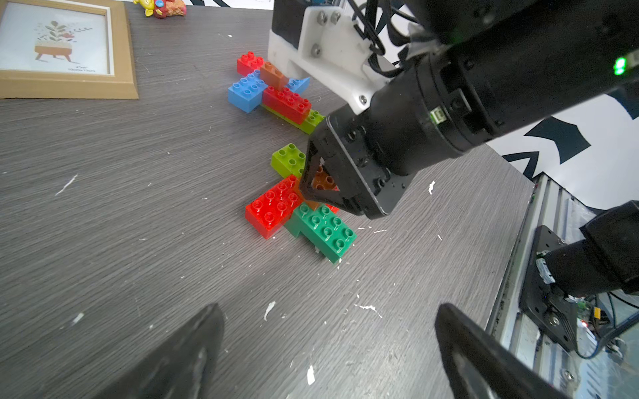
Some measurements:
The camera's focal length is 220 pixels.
Q: So how far away from us is the point at (x=381, y=189) in this picture in millimetres?
A: About 139mm from the camera.
Q: Depth estimate for the point at (x=429, y=61), please. Give it in millimetres.
A: Maybe 107mm.
Q: Of the two, the point at (x=153, y=23) and the point at (x=528, y=57), which one is farther back?
A: I think the point at (x=153, y=23).
Q: Give me the range from the camera to the point at (x=487, y=339). Give it in millimetres.
A: It's 67mm away.
Q: What depth would a depth sensor at the camera report for the point at (x=491, y=310) in millimetres?
A: Looks like 284mm.
Q: How far from the camera would you say the point at (x=79, y=160) is in millimetres?
A: It's roughly 218mm from the lens.
